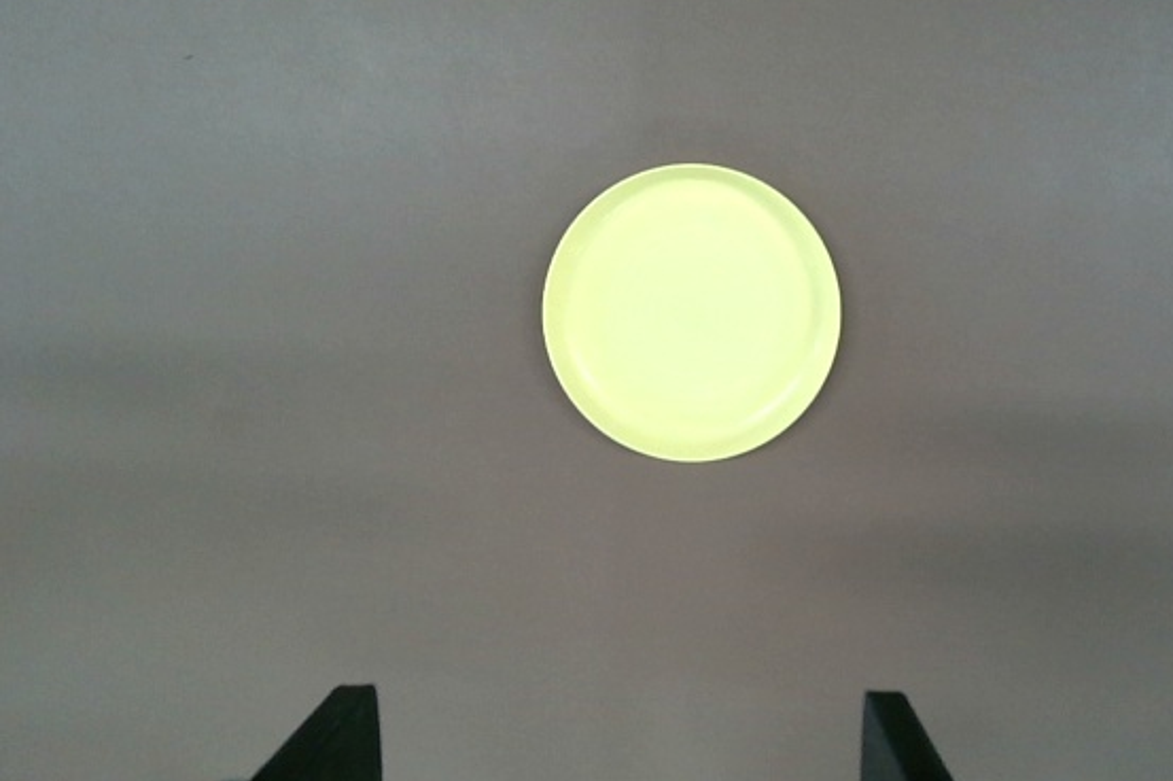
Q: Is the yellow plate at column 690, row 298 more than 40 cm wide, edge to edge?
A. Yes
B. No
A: B
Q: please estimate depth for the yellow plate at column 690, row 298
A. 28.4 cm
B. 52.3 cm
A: B
